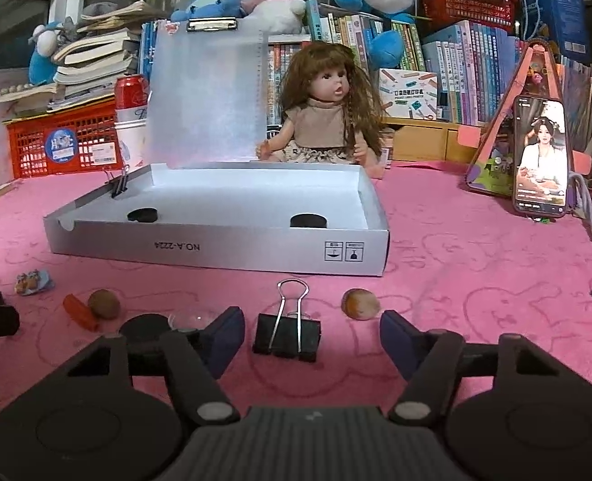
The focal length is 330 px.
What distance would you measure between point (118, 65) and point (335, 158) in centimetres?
47.2

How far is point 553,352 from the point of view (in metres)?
0.151

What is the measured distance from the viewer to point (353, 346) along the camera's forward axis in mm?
177

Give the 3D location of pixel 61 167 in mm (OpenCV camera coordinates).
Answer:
(-545, -164, 630)

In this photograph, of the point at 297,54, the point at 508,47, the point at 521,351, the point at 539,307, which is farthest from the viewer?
the point at 508,47

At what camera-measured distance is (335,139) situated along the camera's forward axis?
54.6 cm

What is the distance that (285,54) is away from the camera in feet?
1.930

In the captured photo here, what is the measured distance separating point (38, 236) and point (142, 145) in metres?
0.312

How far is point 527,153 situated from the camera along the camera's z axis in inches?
14.28

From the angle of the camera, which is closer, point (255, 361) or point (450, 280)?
point (255, 361)

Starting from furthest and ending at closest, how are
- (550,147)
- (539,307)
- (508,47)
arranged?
(508,47) → (550,147) → (539,307)

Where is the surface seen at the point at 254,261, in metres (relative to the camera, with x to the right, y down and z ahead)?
(-0.030, 0.015, 0.243)

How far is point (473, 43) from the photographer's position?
55.3 centimetres

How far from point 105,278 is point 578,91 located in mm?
871

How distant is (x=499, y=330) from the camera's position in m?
0.178

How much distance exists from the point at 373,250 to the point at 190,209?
0.223 m

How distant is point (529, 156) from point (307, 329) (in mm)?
390

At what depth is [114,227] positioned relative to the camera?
0.243 m

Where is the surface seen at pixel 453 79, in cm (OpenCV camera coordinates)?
(31.5, -32.7, 57.5)

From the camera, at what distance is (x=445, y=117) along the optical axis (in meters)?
0.600

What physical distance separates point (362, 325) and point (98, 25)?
76.8cm

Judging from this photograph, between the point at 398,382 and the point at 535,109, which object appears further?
the point at 535,109

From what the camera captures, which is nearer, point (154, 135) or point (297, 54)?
point (297, 54)
